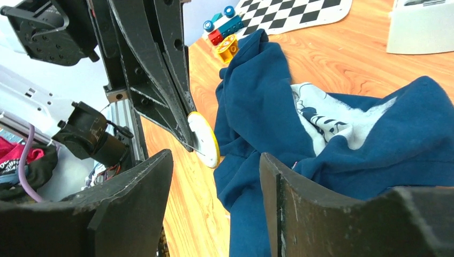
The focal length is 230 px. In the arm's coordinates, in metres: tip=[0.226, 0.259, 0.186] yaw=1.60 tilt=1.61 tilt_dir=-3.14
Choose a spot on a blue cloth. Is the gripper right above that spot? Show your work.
Blue cloth: pixel (404, 155)
Where the gripper would land: (291, 233)
Offset right in the picture ≈ 0.118 m
Offset up in the picture ≈ 0.017 m
Picture right, in the arm's axes = (cos(yaw), sin(yaw)) = (cos(1.60), sin(1.60)) = (-0.029, 1.000)
Picture up, in the arm's axes = (-sin(yaw), cos(yaw)) = (-1.000, -0.029)
Move = offset right × picture right + offset up × picture up = 0.118 × (-0.029, 1.000) + 0.017 × (-1.000, -0.029) = (-0.020, 0.118) m
New position = tip + move = (0.226, 0.259) + (-0.020, 0.118) = (0.206, 0.377) m
Distance to move = √((-0.020)² + 0.118²) = 0.120 m
Lined up (within 0.02 m)? 0.120 ≥ 0.02, so no
